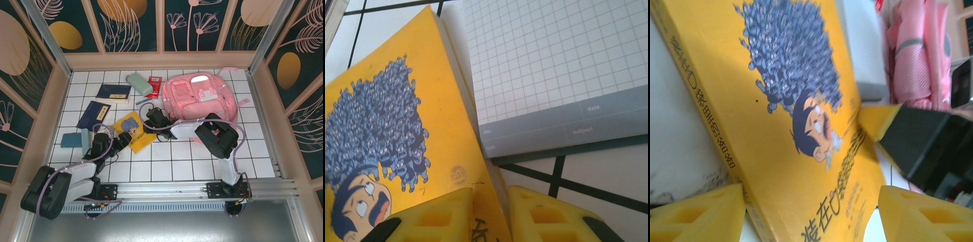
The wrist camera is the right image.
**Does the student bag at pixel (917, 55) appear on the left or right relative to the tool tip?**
Right.

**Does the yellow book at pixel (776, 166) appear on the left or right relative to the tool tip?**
Left.

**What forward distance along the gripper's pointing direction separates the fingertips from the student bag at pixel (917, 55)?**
23.0 centimeters.

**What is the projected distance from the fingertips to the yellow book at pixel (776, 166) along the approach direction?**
1.1 centimeters.

